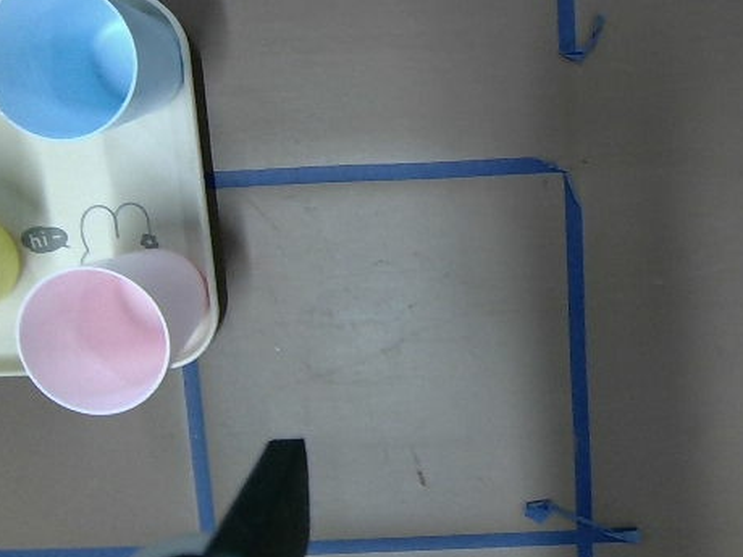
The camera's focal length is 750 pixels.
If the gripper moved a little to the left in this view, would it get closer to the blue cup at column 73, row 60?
yes
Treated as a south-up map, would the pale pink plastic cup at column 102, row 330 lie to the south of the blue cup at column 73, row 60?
no
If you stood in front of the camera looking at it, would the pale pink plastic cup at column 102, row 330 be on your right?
yes
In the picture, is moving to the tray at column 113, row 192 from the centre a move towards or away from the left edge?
towards
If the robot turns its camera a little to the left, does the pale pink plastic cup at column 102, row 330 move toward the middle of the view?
yes
